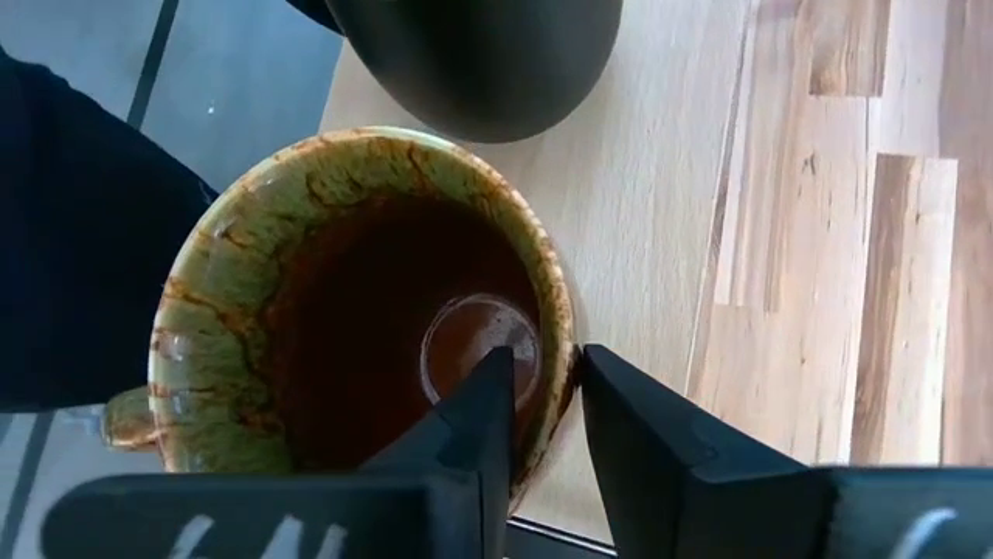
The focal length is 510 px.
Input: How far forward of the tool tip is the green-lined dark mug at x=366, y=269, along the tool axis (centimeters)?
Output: about 5.4 cm
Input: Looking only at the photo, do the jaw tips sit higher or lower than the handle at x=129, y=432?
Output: higher
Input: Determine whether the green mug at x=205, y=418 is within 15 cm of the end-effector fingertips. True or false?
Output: true
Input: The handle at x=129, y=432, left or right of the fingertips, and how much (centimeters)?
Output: 10.3 cm left
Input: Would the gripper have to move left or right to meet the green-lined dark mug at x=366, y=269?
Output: left
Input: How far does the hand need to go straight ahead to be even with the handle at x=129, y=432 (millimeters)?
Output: about 6 mm
